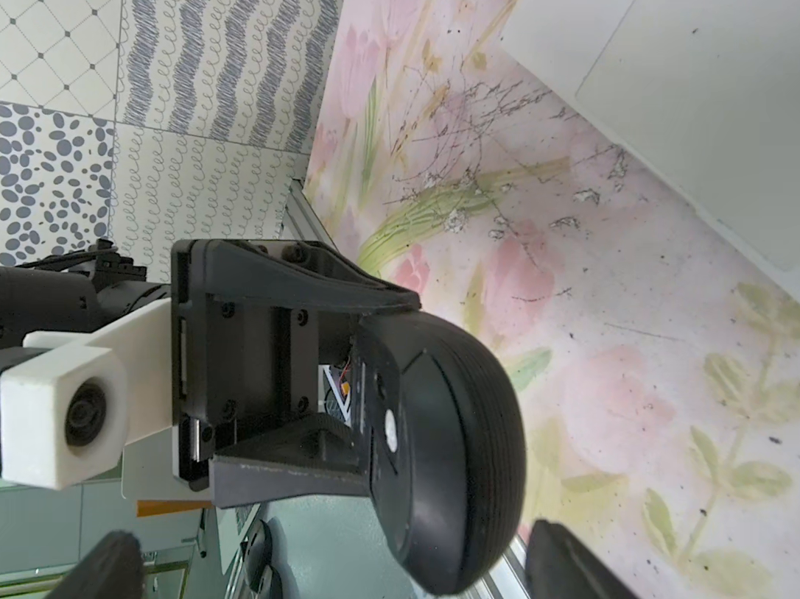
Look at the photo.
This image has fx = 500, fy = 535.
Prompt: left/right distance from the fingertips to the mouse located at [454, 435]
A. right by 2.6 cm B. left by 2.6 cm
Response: A

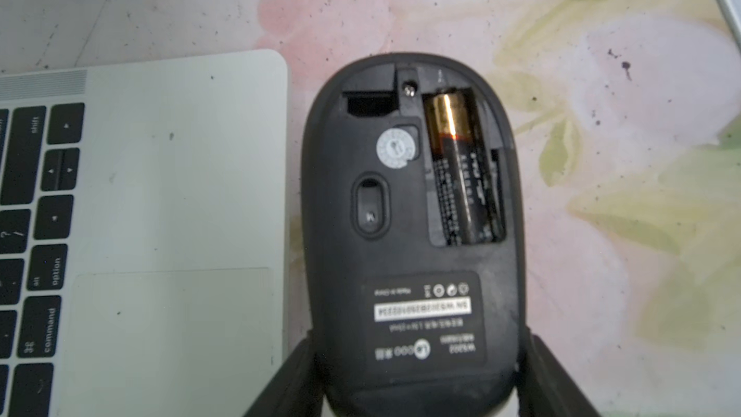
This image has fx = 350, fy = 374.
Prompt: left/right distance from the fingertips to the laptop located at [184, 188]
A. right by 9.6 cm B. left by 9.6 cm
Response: B

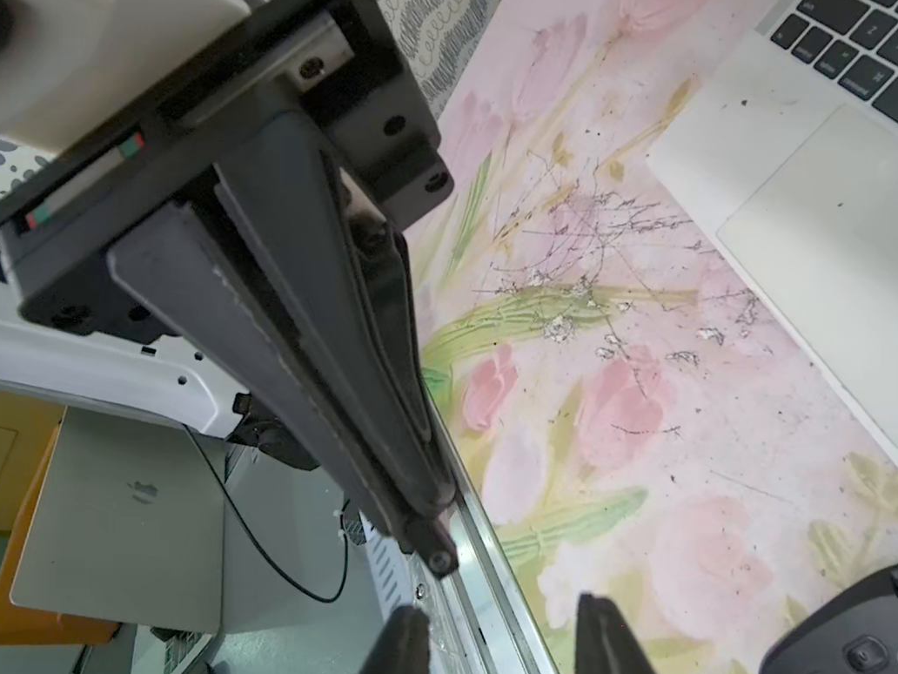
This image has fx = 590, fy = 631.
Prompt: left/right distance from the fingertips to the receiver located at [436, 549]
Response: left by 1.3 cm

